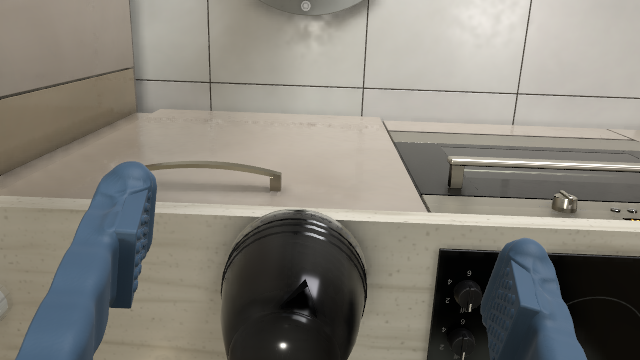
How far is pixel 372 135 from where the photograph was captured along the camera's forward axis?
113.2 cm

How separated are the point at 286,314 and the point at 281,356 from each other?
3.6 centimetres

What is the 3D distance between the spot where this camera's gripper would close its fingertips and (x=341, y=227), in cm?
44.4

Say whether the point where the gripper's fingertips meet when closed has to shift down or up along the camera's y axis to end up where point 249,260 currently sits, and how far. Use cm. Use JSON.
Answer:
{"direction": "down", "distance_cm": 6.4}

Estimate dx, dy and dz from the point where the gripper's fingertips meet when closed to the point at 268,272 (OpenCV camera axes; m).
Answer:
(-0.053, 0.071, 0.329)

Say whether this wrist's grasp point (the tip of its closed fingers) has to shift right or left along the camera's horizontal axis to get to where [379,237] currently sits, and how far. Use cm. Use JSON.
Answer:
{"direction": "right", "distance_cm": 7.2}

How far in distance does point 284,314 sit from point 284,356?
36 mm

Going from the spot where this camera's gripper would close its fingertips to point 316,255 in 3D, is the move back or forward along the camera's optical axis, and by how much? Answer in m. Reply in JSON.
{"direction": "forward", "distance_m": 0.357}

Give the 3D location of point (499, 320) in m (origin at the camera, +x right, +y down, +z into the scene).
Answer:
(0.054, 0.042, 0.152)

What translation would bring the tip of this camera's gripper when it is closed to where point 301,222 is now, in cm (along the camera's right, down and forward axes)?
(-2.3, 2.7, 40.7)

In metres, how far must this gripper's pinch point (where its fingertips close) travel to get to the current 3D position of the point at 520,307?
0.066

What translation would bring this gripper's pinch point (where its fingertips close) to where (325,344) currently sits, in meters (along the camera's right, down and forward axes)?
(0.003, 0.128, 0.286)

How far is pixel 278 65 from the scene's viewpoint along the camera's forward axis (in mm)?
1464

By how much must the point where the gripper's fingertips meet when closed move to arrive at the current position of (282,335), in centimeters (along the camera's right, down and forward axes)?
(-3.5, 11.7, 27.8)

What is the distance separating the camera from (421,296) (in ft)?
2.151

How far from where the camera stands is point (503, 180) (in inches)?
33.90

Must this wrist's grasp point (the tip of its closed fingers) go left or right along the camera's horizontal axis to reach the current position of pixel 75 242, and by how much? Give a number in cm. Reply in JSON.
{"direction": "left", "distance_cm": 6.3}

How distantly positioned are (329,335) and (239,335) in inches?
3.24

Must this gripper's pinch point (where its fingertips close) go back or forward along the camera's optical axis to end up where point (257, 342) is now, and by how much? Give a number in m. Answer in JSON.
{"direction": "forward", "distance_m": 0.280}

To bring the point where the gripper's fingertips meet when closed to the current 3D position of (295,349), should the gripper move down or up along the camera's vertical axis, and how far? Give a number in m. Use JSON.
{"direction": "down", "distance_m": 0.129}
